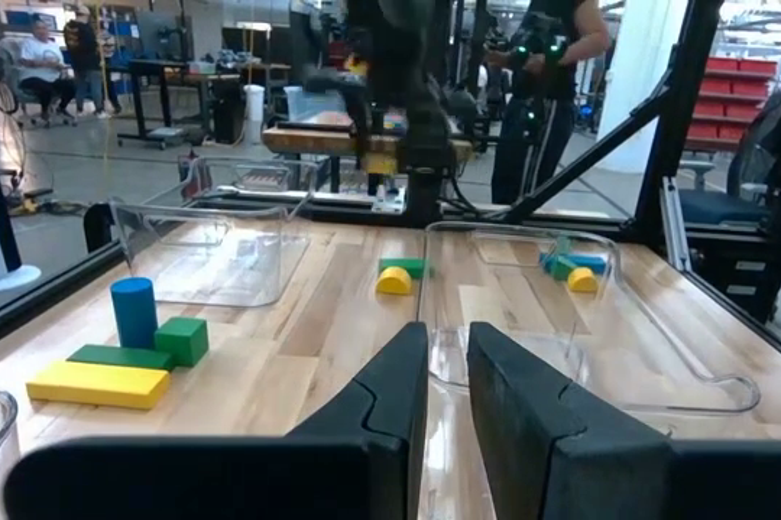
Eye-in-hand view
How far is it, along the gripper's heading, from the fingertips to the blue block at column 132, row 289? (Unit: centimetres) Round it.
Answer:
Around 24 centimetres forward.
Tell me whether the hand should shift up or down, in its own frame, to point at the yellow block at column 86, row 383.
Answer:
In the tool frame, the vertical direction toward the yellow block at column 86, row 383 is down.
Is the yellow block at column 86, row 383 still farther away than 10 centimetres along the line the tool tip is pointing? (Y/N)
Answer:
Y
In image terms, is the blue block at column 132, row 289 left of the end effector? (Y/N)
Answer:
Y
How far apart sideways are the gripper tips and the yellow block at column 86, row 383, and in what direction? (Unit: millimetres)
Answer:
240 millimetres left to line up with the yellow block at column 86, row 383.
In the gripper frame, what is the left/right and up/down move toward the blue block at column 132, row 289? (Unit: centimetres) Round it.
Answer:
The in-plane displacement from the gripper axis to the blue block at column 132, row 289 amounts to 23 centimetres left and 9 centimetres down.
